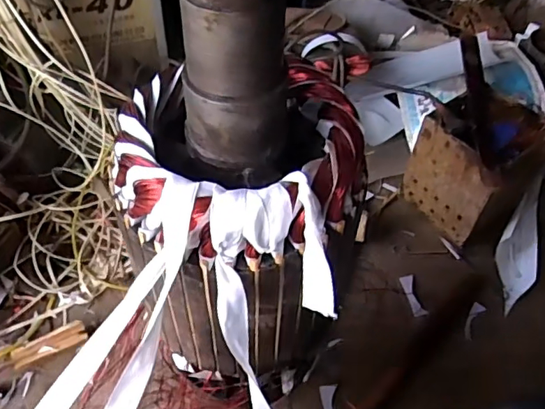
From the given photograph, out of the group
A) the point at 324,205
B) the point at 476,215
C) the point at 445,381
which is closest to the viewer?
the point at 324,205

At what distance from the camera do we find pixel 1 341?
3.076 ft

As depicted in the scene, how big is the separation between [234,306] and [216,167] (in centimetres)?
11.6

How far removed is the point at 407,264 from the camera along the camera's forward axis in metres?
1.104

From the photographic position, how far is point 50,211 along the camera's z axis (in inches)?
41.65

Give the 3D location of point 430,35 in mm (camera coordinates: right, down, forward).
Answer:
(419, -451, 1430)

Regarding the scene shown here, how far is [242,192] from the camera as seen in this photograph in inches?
15.45

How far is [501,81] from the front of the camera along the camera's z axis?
4.147ft

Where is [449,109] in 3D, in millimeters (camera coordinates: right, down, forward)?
(344, -186, 1050)

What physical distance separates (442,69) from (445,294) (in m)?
0.531

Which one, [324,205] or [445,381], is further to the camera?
[445,381]

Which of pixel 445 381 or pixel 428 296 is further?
pixel 428 296

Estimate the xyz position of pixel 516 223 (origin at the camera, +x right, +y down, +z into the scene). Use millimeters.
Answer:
(505, 40, 1124)

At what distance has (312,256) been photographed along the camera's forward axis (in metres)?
0.406

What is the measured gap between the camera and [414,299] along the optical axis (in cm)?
104.9

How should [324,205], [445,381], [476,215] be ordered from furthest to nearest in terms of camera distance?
[476,215] > [445,381] > [324,205]

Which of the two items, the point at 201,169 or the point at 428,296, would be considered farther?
the point at 428,296

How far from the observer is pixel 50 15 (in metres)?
1.106

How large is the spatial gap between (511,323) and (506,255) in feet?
0.535

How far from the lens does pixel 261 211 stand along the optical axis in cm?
39.0

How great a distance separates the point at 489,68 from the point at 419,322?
65.4 cm

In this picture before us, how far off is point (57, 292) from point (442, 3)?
1482mm

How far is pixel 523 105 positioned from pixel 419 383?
588 millimetres
